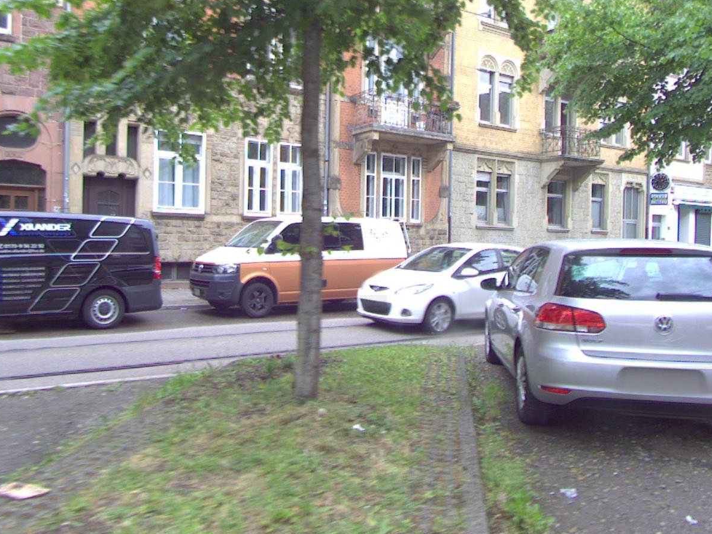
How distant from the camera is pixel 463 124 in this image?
66.7 ft

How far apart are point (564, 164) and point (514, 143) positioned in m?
2.98

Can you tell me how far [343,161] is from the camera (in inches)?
682

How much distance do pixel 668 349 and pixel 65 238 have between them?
26.7 feet

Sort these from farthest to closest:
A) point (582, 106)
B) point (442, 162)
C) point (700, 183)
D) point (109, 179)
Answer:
1. point (700, 183)
2. point (442, 162)
3. point (109, 179)
4. point (582, 106)

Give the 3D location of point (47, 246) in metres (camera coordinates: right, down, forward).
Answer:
(-4.77, -0.30, 8.74)

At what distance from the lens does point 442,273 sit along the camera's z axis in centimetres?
1007

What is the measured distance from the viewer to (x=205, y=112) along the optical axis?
5.60 metres

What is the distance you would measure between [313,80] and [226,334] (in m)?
5.18

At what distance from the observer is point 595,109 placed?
10.2 meters

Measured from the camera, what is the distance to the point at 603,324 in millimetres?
4385

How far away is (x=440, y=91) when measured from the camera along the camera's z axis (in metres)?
4.57

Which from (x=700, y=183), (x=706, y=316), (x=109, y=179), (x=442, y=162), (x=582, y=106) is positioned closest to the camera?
(x=706, y=316)

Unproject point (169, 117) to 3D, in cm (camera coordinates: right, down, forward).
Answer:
(-181, -139, 552)

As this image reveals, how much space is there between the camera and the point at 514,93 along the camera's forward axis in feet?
18.0

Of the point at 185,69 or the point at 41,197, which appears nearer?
the point at 185,69

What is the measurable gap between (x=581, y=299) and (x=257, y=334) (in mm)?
5198

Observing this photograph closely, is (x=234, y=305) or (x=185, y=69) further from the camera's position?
(x=234, y=305)

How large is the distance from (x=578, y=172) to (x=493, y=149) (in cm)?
442

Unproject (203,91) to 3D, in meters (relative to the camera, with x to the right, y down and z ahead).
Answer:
(-1.27, -1.41, 4.79)

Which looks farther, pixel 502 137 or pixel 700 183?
pixel 700 183

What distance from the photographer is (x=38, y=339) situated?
7.59m

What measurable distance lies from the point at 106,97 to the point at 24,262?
608 cm
